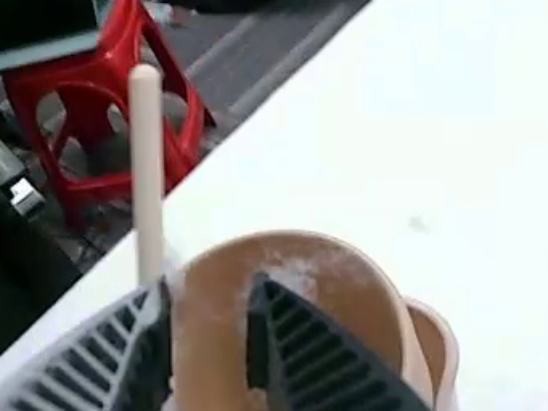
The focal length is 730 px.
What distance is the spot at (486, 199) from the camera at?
Around 39.8 cm
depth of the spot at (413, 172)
Around 41.8 cm
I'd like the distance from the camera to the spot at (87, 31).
Around 97.7 cm
